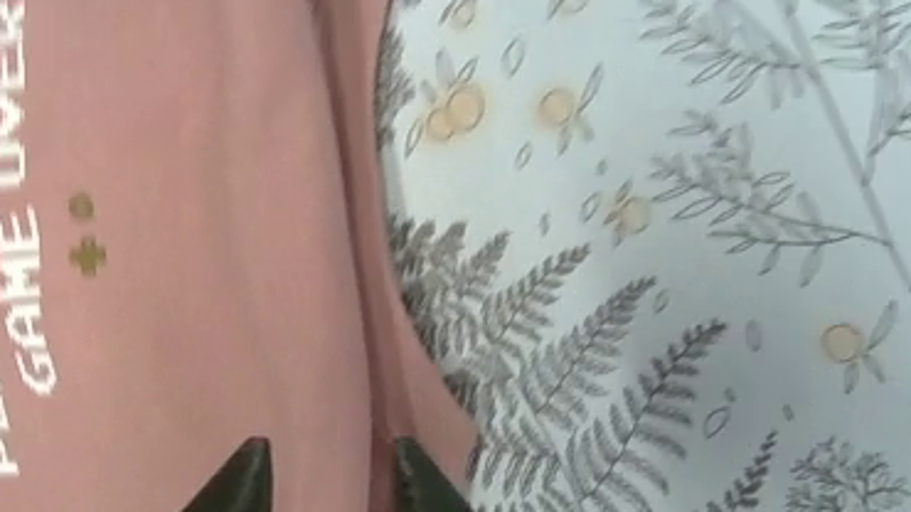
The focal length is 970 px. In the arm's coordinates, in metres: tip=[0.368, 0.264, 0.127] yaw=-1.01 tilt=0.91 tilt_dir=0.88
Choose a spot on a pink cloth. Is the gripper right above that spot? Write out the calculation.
Pink cloth: pixel (55, 60)
Where the gripper would land: (497, 401)
Offset right in the image ~ -0.117 m
Offset up in the image ~ 0.094 m
Image right, in the arm's axes = (cos(yaw), sin(yaw)) = (cos(-1.01), sin(-1.01)) = (0.532, -0.847)
Image up, in the arm's axes = (-sin(yaw), cos(yaw)) = (0.847, 0.532)
Move = offset right * image right + offset up * image up = -0.117 * (0.532, -0.847) + 0.094 * (0.847, 0.532) = (0.017, 0.149) m
New position = tip + move = (0.368, 0.264) + (0.017, 0.149) = (0.385, 0.413) m
Distance to move = sqrt(0.017**2 + 0.149**2) = 0.150 m
Lined up (within 0.02 m)? 0.150 >= 0.02, so no
